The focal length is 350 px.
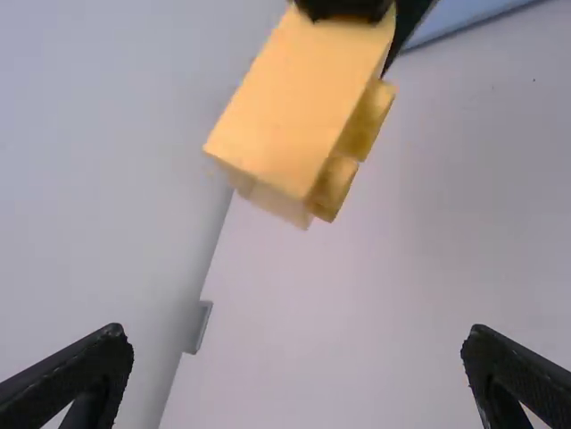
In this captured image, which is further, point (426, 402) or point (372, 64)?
point (426, 402)

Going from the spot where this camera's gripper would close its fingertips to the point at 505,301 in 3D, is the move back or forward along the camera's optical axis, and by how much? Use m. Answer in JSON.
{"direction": "forward", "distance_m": 0.154}

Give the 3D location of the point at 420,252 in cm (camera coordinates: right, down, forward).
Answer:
(11.2, 3.0, 30.5)

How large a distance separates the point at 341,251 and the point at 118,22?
38.8cm

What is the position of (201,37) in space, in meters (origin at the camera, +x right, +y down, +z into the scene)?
(-0.140, -0.273, 0.525)

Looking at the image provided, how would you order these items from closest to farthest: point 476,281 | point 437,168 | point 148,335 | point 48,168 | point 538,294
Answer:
point 538,294
point 476,281
point 437,168
point 48,168
point 148,335

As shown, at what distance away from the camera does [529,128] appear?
294mm

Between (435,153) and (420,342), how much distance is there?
0.589 ft

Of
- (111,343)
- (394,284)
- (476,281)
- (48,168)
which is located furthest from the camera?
(48,168)

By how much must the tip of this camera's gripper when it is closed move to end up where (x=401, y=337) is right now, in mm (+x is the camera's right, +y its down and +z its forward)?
(88, 63, 187)

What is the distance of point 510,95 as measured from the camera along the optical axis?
319mm

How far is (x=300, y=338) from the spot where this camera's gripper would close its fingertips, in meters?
0.259

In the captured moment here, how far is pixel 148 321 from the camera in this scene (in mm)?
431

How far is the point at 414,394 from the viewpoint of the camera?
258 mm

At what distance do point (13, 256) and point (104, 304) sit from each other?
103mm

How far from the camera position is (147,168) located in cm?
44.7

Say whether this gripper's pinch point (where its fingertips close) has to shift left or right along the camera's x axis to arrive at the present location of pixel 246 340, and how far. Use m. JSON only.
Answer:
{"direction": "left", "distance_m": 0.051}

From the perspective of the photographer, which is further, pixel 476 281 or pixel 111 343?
pixel 476 281

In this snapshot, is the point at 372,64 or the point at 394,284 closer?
the point at 372,64

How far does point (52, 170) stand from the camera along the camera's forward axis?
1.194 feet

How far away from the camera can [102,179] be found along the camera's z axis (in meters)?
0.402

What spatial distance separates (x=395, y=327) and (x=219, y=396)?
208 mm

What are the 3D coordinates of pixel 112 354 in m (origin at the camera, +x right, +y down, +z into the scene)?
(-0.045, 0.034, 0.086)

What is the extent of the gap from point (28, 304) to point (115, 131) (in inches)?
8.25

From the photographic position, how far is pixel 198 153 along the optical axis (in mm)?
508

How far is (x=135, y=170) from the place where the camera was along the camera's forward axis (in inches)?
17.08

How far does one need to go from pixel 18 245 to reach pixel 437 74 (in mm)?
470
